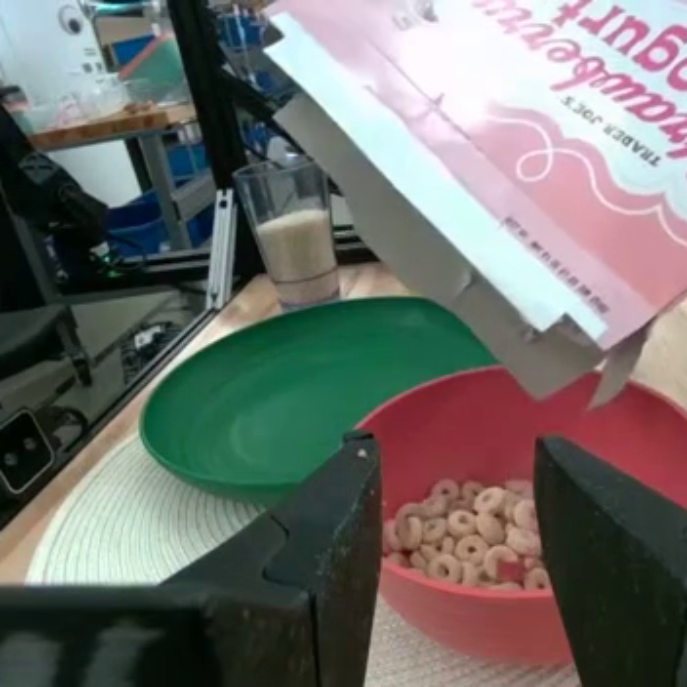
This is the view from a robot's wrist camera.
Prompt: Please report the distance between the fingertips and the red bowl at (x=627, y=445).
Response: 0.209 metres

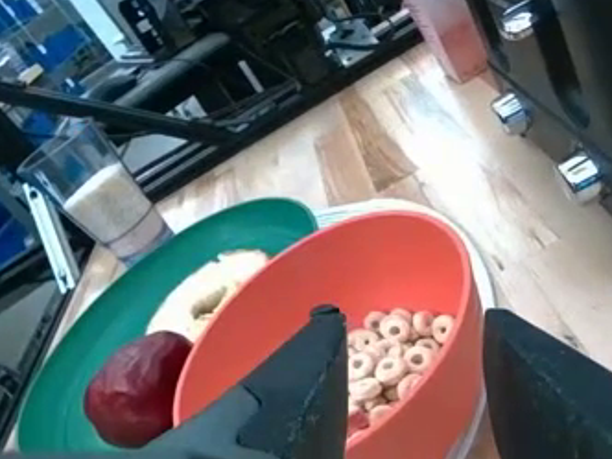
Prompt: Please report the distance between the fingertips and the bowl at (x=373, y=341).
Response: 0.191 metres

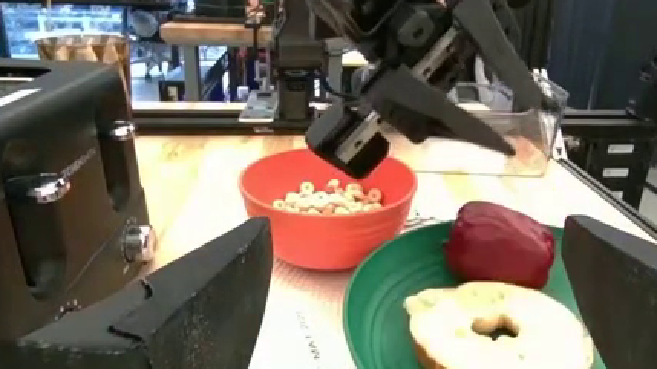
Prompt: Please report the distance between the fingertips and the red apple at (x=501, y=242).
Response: 0.263 metres

